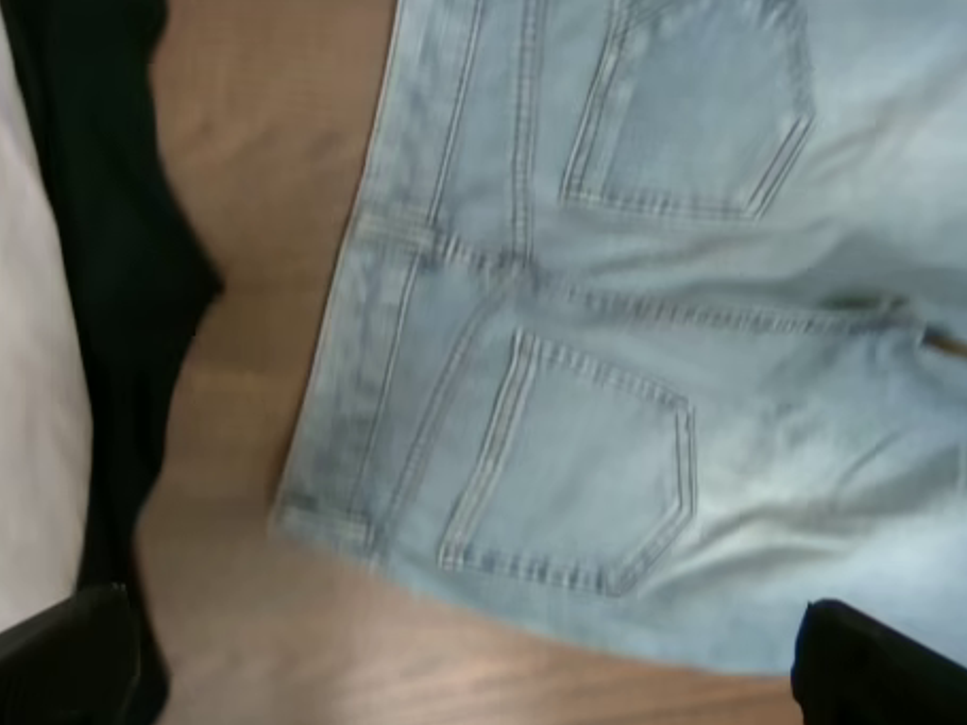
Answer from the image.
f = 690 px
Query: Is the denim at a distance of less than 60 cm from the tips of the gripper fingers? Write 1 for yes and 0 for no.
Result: 1
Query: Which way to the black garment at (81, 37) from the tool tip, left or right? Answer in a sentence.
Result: With respect to the fingers, the black garment at (81, 37) is located on the left.
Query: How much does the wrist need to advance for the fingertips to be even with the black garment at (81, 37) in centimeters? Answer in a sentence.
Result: Only counting the approach direction, the black garment at (81, 37) is forward of the fingertip plane by 27.1 cm.
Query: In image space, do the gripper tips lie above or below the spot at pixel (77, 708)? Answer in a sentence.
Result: In the image, the gripper tips are above the spot at pixel (77, 708).
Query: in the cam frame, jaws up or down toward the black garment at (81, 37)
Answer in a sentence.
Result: In the camera picture, the jaws need to travel toward the black garment at (81, 37) by going up.
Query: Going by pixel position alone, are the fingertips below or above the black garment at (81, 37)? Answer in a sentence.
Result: The fingertips appear below the black garment at (81, 37) in the shot.
